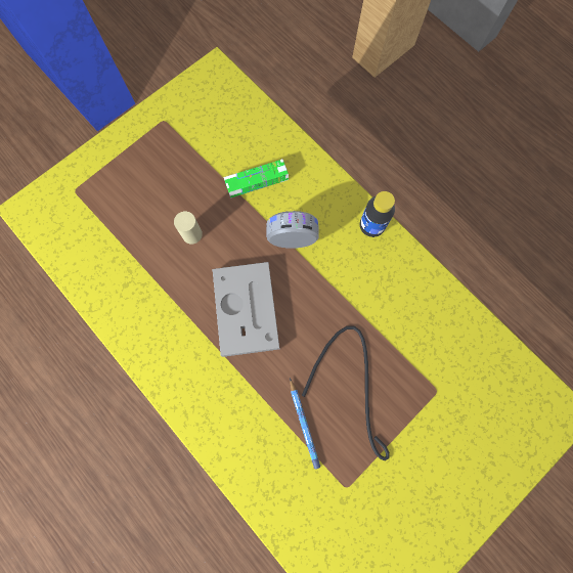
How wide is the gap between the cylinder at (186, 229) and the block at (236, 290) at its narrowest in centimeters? 6
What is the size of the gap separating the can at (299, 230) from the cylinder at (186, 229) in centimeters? 11
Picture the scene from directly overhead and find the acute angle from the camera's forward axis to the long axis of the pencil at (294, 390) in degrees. 18
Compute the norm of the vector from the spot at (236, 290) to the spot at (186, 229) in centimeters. 13
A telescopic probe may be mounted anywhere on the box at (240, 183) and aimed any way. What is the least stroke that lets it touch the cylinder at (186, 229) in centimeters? 8
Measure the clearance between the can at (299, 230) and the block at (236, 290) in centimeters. 3
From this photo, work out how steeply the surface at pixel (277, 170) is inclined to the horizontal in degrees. 2
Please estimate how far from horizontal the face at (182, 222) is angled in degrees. 0
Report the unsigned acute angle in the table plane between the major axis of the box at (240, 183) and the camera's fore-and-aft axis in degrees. 71
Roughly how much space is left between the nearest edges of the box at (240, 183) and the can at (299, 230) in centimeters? 8
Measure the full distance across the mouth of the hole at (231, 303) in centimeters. 4
